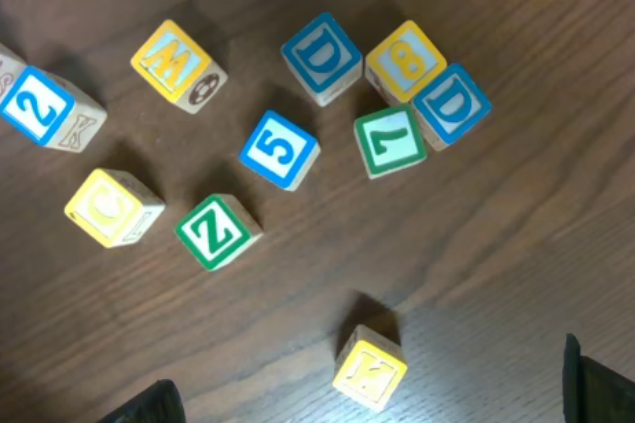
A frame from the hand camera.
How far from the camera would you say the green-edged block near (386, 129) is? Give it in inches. 8.9 inches from the camera.
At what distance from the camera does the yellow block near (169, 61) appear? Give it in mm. 219 millimeters or so.
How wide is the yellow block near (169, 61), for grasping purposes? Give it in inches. Close to 1.2 inches.
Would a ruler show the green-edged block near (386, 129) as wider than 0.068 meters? No.
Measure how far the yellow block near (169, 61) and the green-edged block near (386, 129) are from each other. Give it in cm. 11.3 centimeters or so.
